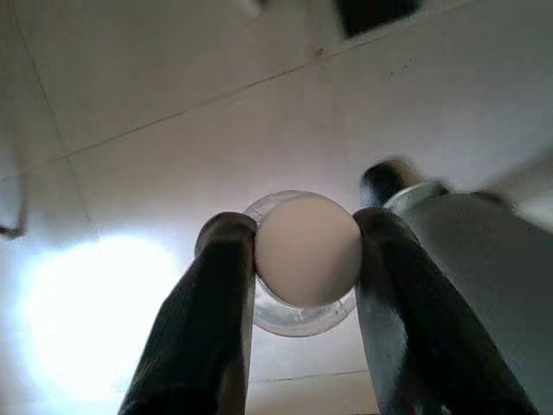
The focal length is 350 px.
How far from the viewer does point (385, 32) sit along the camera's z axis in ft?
1.806

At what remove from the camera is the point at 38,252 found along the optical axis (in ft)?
2.711

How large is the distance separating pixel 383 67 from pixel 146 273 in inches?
24.10

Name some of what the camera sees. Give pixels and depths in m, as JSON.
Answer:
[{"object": "bottle", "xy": [306, 260], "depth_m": 0.087}]

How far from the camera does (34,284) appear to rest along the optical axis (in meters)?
0.850

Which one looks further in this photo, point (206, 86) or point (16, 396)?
point (16, 396)

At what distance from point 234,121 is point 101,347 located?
63.9 cm

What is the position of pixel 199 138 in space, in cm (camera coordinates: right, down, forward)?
(-14.9, -12.4, 65.0)

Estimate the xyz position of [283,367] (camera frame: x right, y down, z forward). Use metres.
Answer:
(0.008, 0.337, 0.728)

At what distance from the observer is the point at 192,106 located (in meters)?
0.642

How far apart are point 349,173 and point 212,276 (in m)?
0.553

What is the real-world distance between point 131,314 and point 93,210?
0.246 metres

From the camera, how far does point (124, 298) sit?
785 mm

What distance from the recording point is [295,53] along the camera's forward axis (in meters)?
0.584

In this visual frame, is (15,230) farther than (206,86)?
Yes

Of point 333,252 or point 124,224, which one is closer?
point 333,252

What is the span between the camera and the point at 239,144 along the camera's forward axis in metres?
0.633

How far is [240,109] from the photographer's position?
2.037 feet
